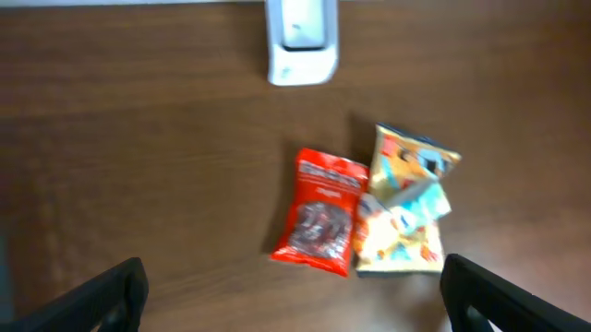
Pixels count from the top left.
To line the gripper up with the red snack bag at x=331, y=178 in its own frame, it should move 4.9 centimetres to the right and 12.7 centimetres down.
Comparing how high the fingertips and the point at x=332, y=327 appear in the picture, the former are higher.
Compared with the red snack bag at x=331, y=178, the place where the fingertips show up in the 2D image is lower.
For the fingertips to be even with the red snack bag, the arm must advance 29.9 centimetres.
